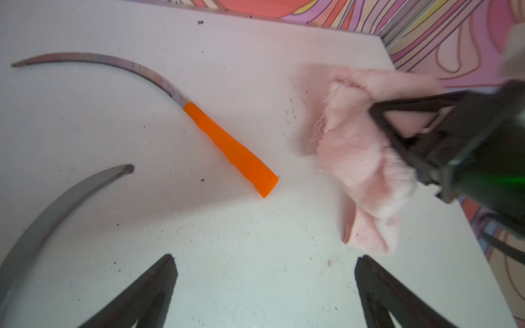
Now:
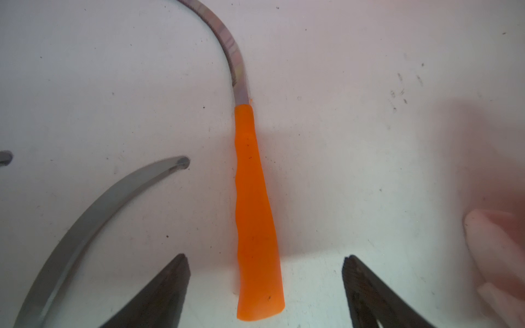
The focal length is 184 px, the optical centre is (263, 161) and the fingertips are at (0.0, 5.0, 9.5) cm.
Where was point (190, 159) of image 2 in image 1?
[134, 166]
